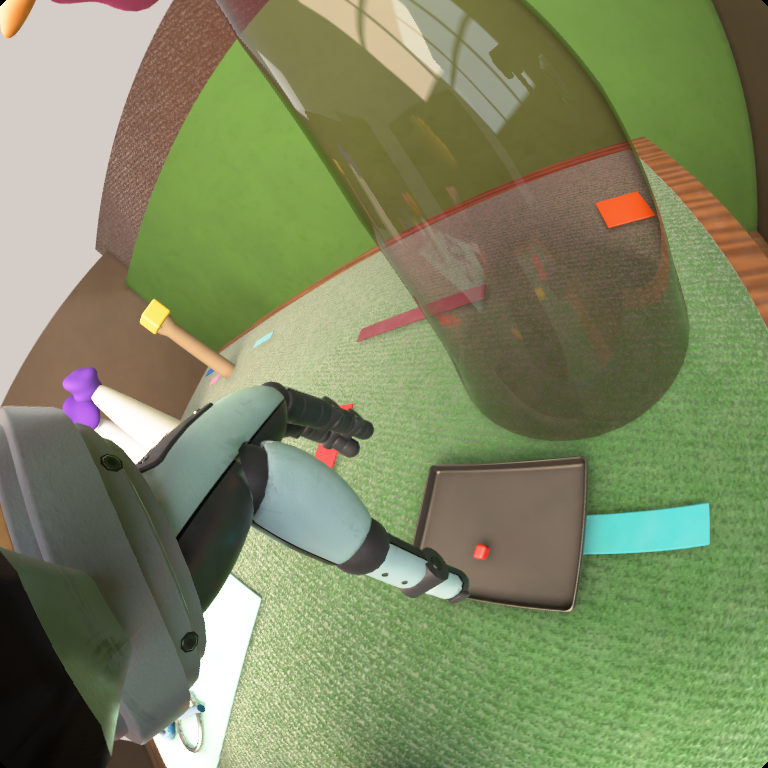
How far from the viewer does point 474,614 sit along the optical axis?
1.114 ft

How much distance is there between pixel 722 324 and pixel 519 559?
454 millimetres

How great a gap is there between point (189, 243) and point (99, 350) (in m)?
1.577

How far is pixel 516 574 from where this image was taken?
1.089 ft

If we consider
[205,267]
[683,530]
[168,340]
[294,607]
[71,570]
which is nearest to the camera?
[71,570]

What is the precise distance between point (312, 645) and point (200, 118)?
2.140 meters

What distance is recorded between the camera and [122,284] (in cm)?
252.8

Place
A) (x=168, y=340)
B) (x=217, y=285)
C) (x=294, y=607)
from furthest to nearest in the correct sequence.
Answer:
(x=168, y=340) → (x=217, y=285) → (x=294, y=607)

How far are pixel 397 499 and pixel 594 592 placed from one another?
351 millimetres

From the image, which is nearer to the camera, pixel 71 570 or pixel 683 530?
pixel 71 570

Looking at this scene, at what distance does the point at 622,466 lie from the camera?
32.3 cm

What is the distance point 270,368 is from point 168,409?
2.323m

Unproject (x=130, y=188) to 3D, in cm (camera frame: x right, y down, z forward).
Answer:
(-203.0, -156.5, 169.5)

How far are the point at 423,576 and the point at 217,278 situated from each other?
265.7cm

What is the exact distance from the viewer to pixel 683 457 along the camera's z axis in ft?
0.880

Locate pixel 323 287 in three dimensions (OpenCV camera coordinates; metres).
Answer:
(-0.281, -0.449, 1.447)

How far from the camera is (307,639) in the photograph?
0.462 meters

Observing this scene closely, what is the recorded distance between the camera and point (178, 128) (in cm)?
127.9

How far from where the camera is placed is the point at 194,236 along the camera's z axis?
186.7cm

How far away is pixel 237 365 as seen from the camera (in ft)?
5.717

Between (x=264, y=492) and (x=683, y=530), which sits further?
(x=683, y=530)

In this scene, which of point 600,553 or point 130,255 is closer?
point 600,553

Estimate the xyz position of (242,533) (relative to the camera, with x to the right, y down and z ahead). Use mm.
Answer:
(-30, 32, 60)
